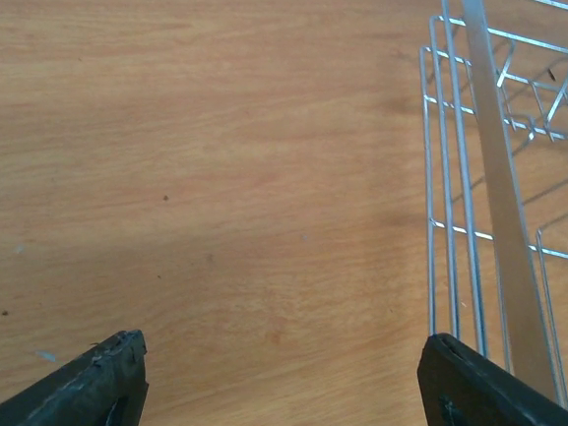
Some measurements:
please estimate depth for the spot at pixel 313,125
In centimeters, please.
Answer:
28.6 cm
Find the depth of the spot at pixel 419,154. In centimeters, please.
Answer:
29.1 cm
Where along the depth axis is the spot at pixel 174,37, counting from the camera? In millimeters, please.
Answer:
307 mm
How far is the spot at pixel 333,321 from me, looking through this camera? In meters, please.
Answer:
0.214 m
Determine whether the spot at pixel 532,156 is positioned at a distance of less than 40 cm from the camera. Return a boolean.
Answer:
True
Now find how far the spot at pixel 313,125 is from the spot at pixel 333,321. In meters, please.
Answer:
0.145 m
